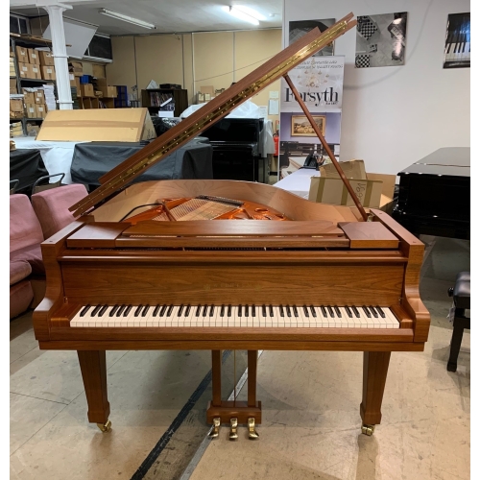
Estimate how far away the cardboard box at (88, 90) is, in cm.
914.1
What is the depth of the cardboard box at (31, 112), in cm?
687.9
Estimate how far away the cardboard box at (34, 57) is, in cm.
710.4
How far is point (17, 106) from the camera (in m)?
6.352
